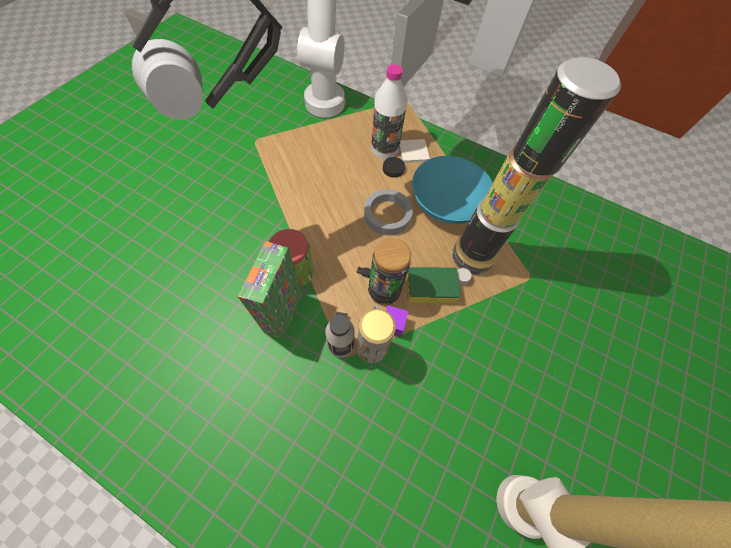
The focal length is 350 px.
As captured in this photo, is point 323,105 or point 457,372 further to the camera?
point 323,105

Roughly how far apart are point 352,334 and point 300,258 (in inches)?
6.06

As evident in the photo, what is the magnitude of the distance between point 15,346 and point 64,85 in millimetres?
689

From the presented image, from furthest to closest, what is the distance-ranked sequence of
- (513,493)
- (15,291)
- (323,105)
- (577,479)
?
(323,105) → (15,291) → (577,479) → (513,493)

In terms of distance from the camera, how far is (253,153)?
813 millimetres

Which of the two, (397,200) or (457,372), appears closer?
(457,372)

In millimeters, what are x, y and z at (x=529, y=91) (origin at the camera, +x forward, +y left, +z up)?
(1973, -925, 1028)

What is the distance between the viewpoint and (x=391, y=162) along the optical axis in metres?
0.802

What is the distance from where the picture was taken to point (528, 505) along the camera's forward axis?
43.5 cm

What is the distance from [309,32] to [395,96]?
24.0cm

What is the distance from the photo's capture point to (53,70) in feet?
6.159

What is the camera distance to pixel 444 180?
787mm

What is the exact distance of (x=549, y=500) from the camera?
42.2 centimetres

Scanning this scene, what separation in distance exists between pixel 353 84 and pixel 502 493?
1.993 metres

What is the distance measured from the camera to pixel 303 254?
58.5cm

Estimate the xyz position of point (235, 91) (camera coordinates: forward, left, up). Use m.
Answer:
(0.904, 0.336, 0.471)

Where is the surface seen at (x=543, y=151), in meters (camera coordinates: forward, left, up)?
(0.426, -0.216, 0.150)

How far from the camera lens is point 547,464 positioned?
552 millimetres

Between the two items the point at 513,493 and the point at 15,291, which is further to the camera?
the point at 15,291

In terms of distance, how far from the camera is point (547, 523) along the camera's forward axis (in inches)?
16.49

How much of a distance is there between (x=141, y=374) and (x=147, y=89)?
45.4 cm

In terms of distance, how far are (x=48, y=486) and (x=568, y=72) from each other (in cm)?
159.9

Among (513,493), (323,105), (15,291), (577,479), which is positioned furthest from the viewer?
(323,105)
